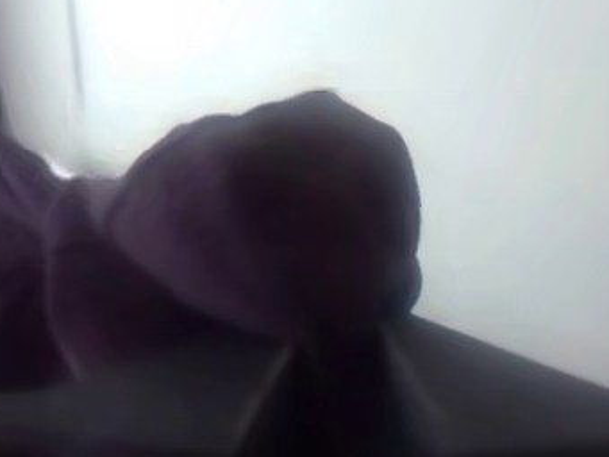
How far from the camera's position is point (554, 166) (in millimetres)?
621

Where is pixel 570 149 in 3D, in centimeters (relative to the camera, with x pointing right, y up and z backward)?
(27.9, 8.0, -59.9)

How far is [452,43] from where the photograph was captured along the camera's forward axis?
2.070 ft

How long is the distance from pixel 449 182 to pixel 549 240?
138 mm

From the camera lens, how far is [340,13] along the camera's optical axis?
0.70 meters

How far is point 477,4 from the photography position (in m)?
0.59

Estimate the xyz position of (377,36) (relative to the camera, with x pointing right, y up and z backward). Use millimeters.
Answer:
(84, 223, -686)

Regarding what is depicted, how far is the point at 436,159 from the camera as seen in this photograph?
71.5 centimetres

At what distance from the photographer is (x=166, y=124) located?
1.01 meters

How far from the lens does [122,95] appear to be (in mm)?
1071

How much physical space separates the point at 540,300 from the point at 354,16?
0.41 meters

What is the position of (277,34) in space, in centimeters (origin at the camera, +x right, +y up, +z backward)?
(-3.7, 25.4, -78.0)

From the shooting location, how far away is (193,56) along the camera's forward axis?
2.959 ft

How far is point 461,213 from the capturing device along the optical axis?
725 mm

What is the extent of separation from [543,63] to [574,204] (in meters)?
0.16

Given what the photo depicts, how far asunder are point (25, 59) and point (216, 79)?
0.67 m

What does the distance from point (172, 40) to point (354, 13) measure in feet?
1.16

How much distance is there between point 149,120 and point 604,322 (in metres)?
0.79
